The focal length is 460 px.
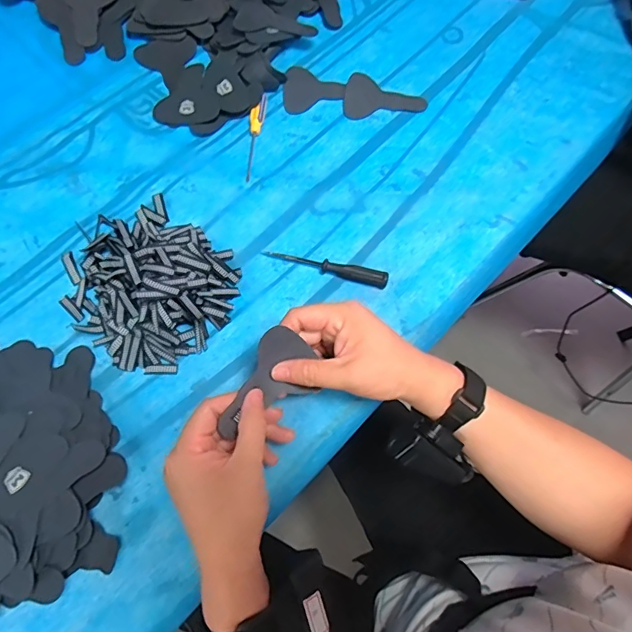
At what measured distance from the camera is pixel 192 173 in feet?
1.699

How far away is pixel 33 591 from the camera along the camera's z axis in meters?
0.346

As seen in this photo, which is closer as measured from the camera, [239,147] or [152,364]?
[152,364]

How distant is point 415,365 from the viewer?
383 mm

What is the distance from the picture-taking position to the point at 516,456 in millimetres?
393

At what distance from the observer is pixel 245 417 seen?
0.366 meters

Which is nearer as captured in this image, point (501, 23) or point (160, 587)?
point (160, 587)

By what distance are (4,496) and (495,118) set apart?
0.629 m

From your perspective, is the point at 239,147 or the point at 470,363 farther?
the point at 470,363

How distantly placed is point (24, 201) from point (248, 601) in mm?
461

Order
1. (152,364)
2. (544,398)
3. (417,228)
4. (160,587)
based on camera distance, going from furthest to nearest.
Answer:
(544,398) → (417,228) → (152,364) → (160,587)

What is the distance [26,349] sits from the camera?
1.440ft

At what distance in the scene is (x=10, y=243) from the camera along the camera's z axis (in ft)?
1.590

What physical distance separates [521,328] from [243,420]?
1.034m

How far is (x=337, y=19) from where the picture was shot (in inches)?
24.52

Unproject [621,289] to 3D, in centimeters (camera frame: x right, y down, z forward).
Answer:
(53.0, -4.6, 79.8)

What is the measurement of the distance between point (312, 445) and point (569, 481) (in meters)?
0.220

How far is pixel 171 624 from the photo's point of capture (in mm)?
364

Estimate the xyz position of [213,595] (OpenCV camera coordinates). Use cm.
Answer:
(-7.3, 19.9, 32.7)

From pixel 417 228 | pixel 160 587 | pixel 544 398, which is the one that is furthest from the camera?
pixel 544 398

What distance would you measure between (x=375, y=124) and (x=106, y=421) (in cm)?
44.2

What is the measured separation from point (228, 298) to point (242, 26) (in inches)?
13.92

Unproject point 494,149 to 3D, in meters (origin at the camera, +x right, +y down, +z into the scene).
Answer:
(0.211, -0.197, 0.544)
